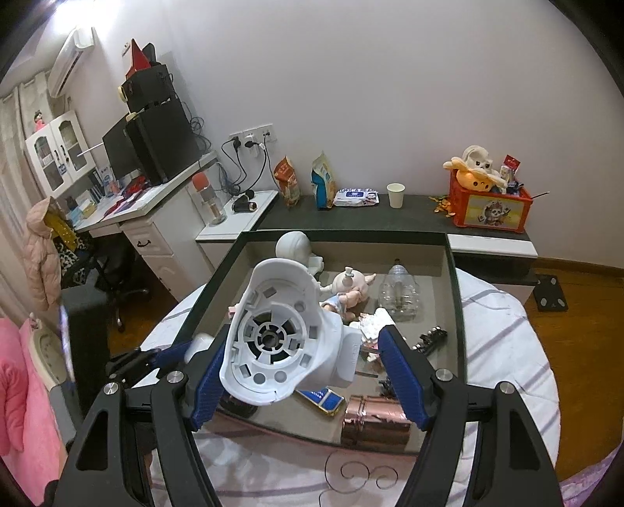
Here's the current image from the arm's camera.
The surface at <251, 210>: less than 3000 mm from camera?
Yes.
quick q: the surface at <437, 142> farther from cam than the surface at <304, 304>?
Yes.
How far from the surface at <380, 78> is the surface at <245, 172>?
785 mm.
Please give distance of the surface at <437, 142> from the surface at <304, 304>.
1019 mm.
